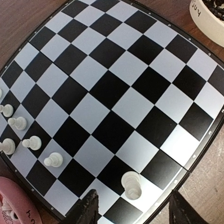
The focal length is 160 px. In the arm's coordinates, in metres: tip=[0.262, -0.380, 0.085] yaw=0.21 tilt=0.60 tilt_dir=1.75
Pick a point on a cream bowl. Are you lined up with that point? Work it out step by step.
Cream bowl: at (222, 35)
Going straight down, the gripper lands at: (133, 182)
Error right in the picture ≈ 0.120 m
Error up in the picture ≈ 0.177 m
Picture right, in the arm's axes = (cos(yaw), sin(yaw)) = (cos(0.21), sin(0.21)) = (0.978, 0.208)
Picture up, in the arm's axes = (-sin(yaw), cos(yaw)) = (-0.208, 0.978)
Move = error right · picture right + error up · picture up = 0.120 · (0.978, 0.208) + 0.177 · (-0.208, 0.978) = (0.081, 0.198) m
New position = tip + move = (0.262, -0.380) + (0.081, 0.198) = (0.343, -0.182) m
Distance to move = √(0.081² + 0.198²) = 0.214 m
Lined up (within 0.02 m)? 0.214 ≥ 0.02, so no
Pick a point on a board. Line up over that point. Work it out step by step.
Board: at (114, 89)
Going straight down, the gripper lands at: (133, 182)
Error right in the picture ≈ -0.019 m
Error up in the picture ≈ 0.093 m
Picture right, in the arm's axes = (cos(yaw), sin(yaw)) = (cos(0.21), sin(0.21)) = (0.978, 0.208)
Picture up, in the arm's axes = (-sin(yaw), cos(yaw)) = (-0.208, 0.978)
Move = error right · picture right + error up · picture up = -0.019 · (0.978, 0.208) + 0.093 · (-0.208, 0.978) = (-0.038, 0.087) m
New position = tip + move = (0.262, -0.380) + (-0.038, 0.087) = (0.224, -0.293) m
Distance to move = √((-0.038)² + 0.087²) = 0.095 m
Already lined up (within 0.02 m)? 0.095 ≥ 0.02, so no
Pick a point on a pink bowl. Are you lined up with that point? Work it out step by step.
Pink bowl: at (23, 212)
Going straight down, the gripper lands at: (133, 182)
Error right in the picture ≈ -0.126 m
Error up in the picture ≈ -0.051 m
Picture right, in the arm's axes = (cos(yaw), sin(yaw)) = (cos(0.21), sin(0.21)) = (0.978, 0.208)
Picture up, in the arm's axes = (-sin(yaw), cos(yaw)) = (-0.208, 0.978)
Move = error right · picture right + error up · picture up = -0.126 · (0.978, 0.208) + (-0.051) · (-0.208, 0.978) = (-0.113, -0.076) m
New position = tip + move = (0.262, -0.380) + (-0.113, -0.076) = (0.149, -0.456) m
Distance to move = √((-0.113)² + (-0.076)²) = 0.136 m
Lined up (within 0.02 m)? 0.136 ≥ 0.02, so no
